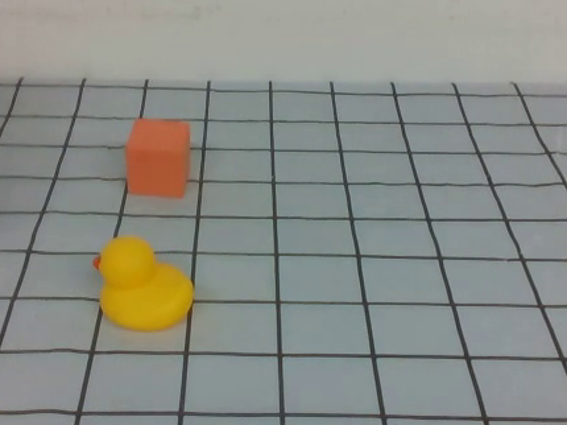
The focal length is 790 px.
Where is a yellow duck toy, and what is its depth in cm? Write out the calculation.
Position in the image: (145, 296)
Edge pixels: (98, 256), (177, 322)
Span in pixels = √((177 - 98)² + (322 - 256)²) = 103 px
Actual span ≈ 5.3 cm
Distance = focal length · actual span / span in pixels = 790 · 5.3 / 103 = 40.7 cm
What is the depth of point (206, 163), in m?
0.539
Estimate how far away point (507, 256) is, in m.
0.471
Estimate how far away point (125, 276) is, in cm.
40.6
